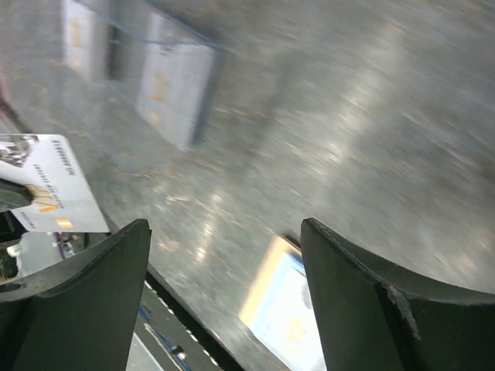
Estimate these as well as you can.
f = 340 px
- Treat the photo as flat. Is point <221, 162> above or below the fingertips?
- above
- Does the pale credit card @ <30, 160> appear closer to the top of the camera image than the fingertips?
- yes
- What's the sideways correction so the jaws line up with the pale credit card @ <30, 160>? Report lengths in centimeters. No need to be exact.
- left 10 cm
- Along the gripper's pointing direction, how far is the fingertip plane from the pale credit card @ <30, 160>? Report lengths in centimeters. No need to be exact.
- roughly 3 cm
